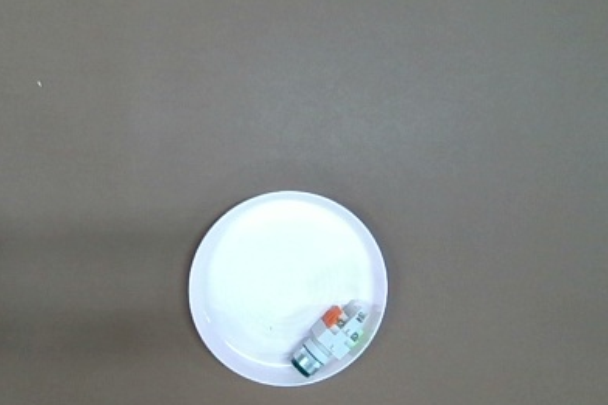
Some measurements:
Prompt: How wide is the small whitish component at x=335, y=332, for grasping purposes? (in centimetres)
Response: 4.1

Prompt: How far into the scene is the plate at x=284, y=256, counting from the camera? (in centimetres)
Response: 56.5

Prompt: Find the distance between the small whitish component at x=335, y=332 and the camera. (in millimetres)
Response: 545

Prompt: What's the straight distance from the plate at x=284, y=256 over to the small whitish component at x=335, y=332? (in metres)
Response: 0.084

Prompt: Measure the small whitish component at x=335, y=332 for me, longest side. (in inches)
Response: 3.5

